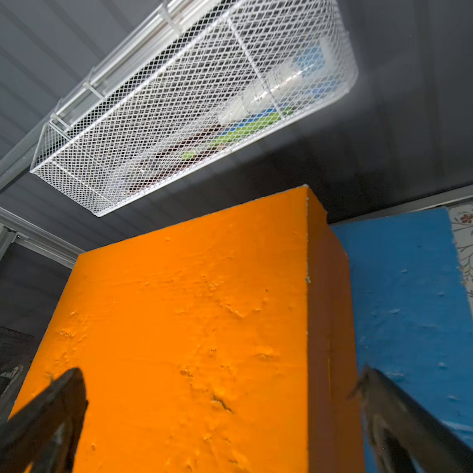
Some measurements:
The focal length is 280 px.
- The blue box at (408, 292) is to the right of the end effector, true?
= Yes.
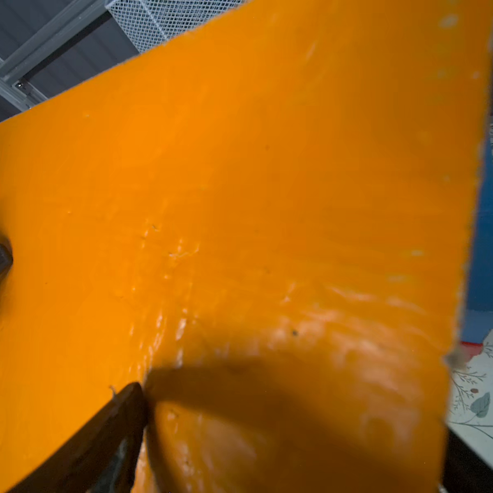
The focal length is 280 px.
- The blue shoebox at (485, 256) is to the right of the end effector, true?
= Yes.
